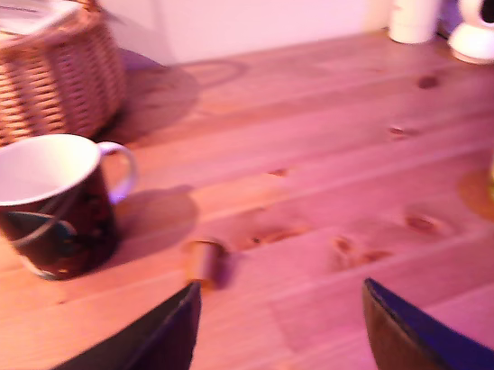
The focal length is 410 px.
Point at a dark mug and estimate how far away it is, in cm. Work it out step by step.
Position in the image: (41, 186)
Endpoints: (34, 272), (63, 134)
Span in pixels = sqrt((63 - 34)^2 + (272 - 134)^2) = 141 px
Actual span: about 9.9 cm
Distance = focal length * actual span / span in pixels = 410 * 9.9 / 141 = 28.8 cm
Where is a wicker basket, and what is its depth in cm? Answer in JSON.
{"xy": [55, 80], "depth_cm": 36.1}
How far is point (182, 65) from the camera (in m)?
0.591
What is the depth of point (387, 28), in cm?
66.6
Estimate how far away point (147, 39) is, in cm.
55.9
